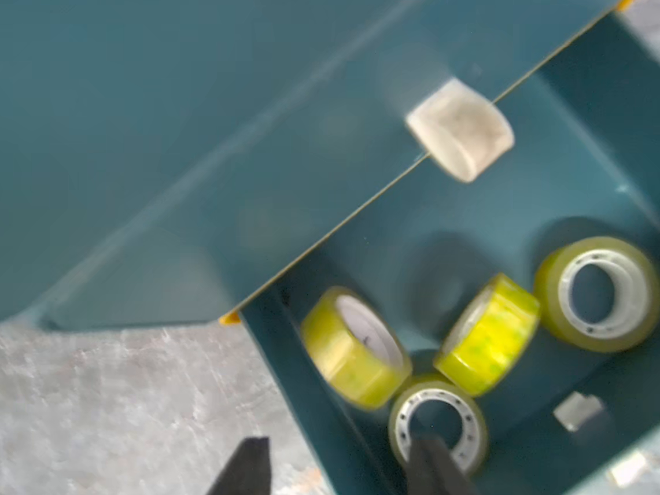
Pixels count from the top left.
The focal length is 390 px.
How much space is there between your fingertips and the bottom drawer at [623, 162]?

18.5 centimetres.

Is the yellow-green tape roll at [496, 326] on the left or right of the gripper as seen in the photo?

Right.

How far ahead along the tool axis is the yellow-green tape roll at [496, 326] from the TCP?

5.8 centimetres.

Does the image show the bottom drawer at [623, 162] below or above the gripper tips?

Above.

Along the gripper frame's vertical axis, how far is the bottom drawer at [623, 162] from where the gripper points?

Up 3.3 centimetres.

